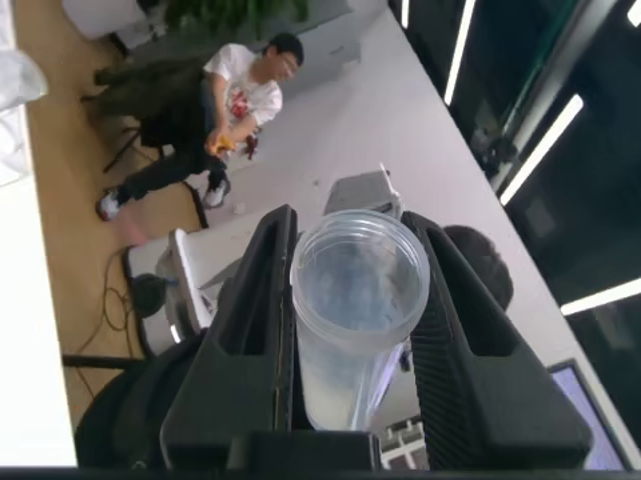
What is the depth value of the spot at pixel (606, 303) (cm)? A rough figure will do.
From the lens, the spot at pixel (606, 303) is about 481cm away.
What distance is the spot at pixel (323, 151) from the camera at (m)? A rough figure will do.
The range from the camera to the spot at pixel (323, 151) is 3.49m.
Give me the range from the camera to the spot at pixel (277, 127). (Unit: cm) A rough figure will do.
The camera sees the spot at pixel (277, 127) at a depth of 361cm.
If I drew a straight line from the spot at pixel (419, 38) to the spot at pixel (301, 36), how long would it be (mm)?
The distance separating the spot at pixel (419, 38) and the spot at pixel (301, 36) is roughly 2983mm.
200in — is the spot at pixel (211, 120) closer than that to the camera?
Yes.
